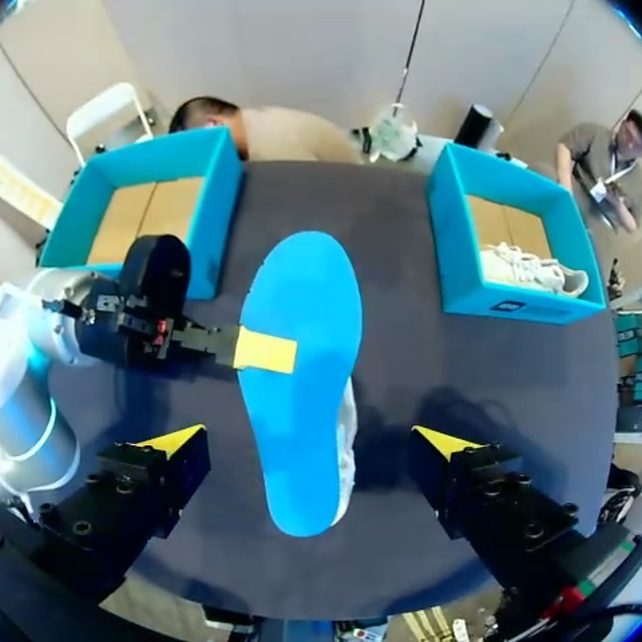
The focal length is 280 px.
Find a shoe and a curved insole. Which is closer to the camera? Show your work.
Shoe: at (508, 266), depth ≈ 40.9 cm
Curved insole: at (304, 300), depth ≈ 20.6 cm
Compare the depths: 20.6 < 40.9
Answer: curved insole
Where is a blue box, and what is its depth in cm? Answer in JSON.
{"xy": [464, 173], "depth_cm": 46.3}
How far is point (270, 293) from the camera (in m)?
0.207
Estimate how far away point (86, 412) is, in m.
0.427
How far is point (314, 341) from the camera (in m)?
0.197
